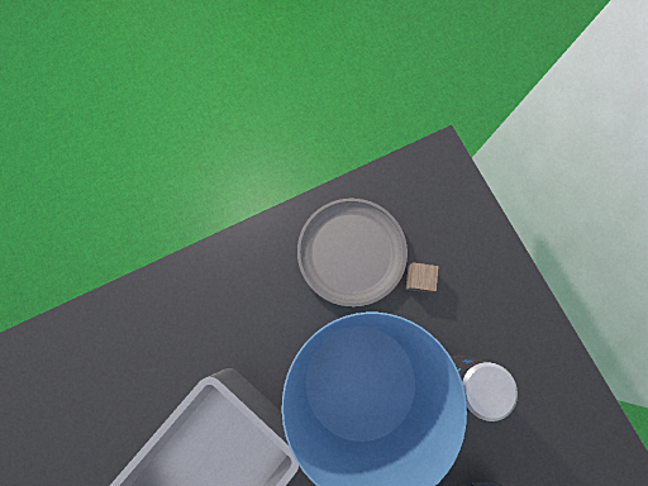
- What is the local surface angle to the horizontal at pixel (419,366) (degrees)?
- ~80°
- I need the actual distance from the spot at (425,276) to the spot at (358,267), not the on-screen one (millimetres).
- ~102 mm
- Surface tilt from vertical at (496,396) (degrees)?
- ~90°
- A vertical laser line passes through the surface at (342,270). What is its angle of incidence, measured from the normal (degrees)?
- ~0°
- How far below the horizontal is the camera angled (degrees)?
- ~78°
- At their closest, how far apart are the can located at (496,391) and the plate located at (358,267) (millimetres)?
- ~125 mm
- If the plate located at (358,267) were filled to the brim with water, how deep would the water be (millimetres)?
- ~15 mm
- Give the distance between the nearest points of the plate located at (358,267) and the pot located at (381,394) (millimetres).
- ~23 mm
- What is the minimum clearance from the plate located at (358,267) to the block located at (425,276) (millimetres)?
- ~7 mm
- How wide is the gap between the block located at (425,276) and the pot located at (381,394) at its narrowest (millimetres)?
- ~65 mm
